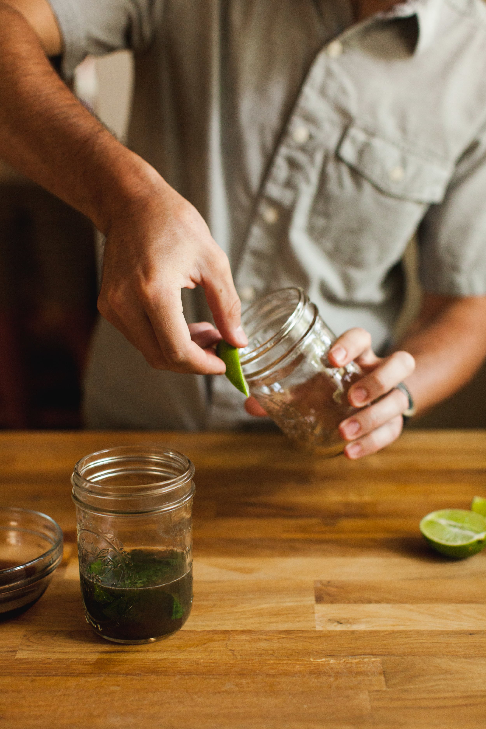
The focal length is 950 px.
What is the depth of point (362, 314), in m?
1.07
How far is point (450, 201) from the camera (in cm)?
102.9
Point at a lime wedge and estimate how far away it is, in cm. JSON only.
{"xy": [232, 366], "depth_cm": 70.3}
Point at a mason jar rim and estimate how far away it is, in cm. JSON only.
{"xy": [132, 492], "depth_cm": 64.8}
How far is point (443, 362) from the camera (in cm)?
100.4
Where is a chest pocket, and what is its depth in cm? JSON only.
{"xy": [373, 198], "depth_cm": 100.9}
